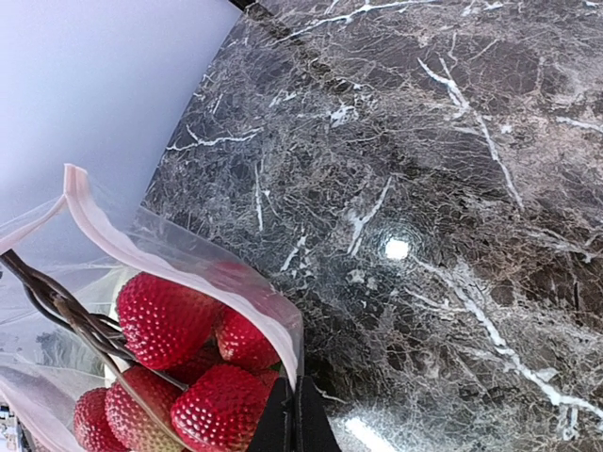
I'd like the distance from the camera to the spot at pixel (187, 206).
45.3 centimeters

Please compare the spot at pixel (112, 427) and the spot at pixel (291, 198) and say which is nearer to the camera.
the spot at pixel (112, 427)

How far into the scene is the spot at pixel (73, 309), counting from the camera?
11.0 centimeters

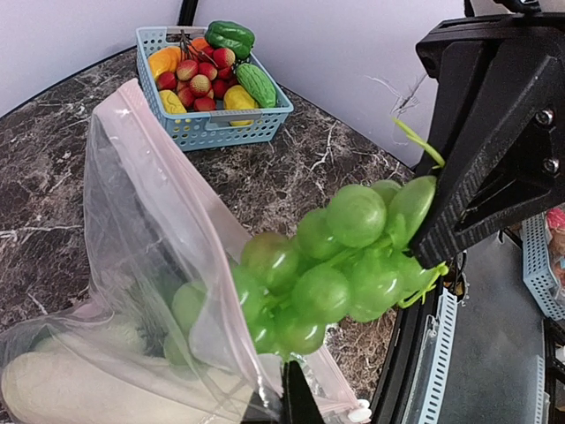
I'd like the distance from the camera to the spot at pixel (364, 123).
70.2 centimeters

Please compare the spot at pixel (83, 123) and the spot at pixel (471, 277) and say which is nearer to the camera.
the spot at pixel (83, 123)

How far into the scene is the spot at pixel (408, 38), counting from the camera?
52.2 centimeters

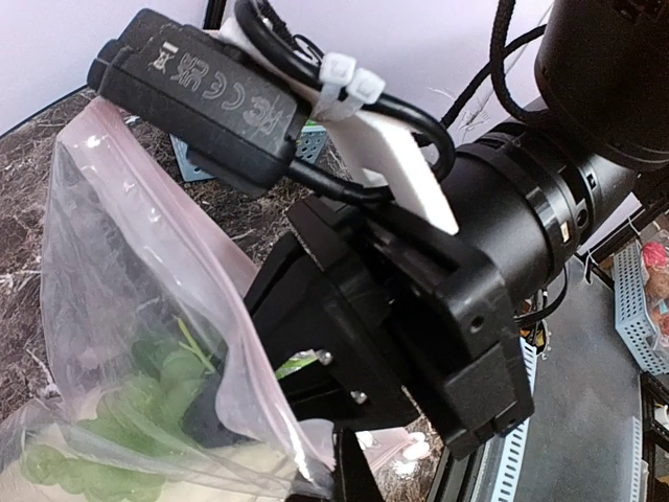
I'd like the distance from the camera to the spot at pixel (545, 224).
9.1 centimeters

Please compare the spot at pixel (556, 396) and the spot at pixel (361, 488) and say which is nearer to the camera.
the spot at pixel (361, 488)

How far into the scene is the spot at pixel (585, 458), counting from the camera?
38.3 centimeters

